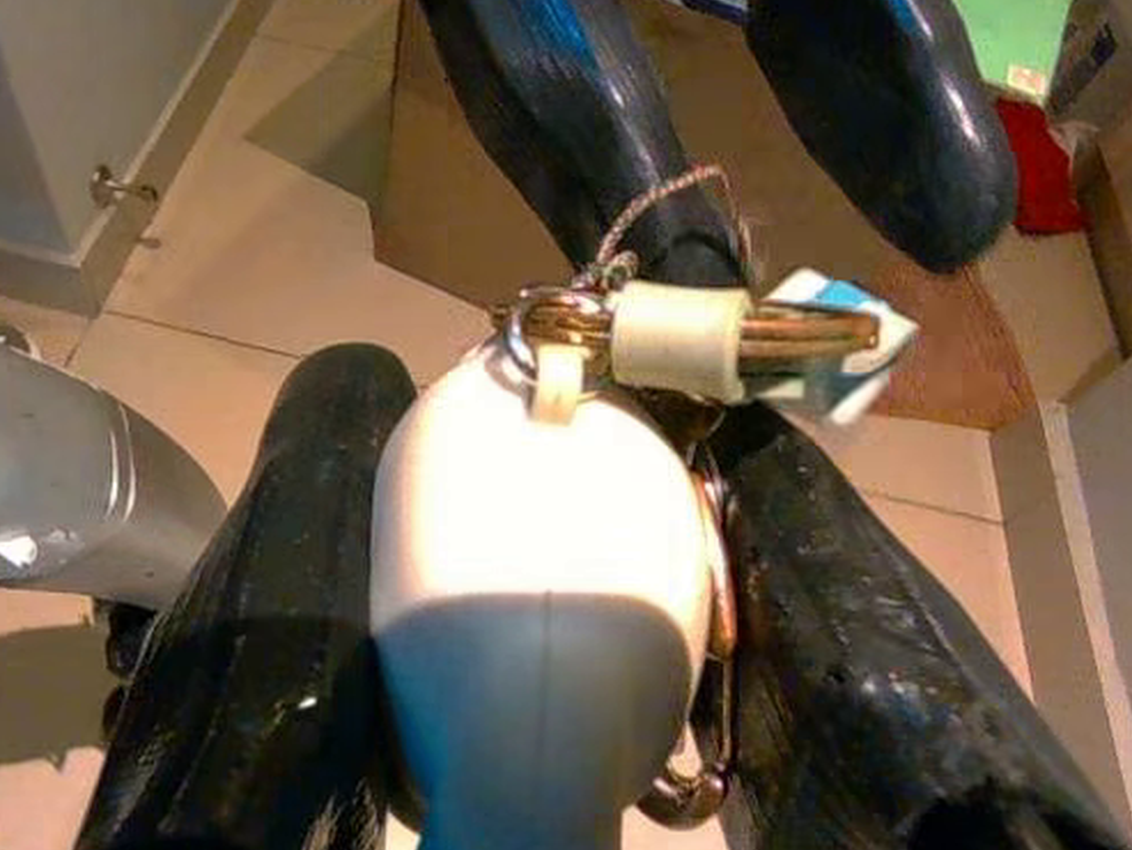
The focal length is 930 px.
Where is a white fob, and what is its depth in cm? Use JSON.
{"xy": [543, 593], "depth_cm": 6.2}
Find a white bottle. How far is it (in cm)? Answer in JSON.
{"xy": [1128, 35], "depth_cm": 120.3}
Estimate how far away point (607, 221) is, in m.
0.092
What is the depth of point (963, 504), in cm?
100.0
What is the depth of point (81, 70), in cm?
88.1
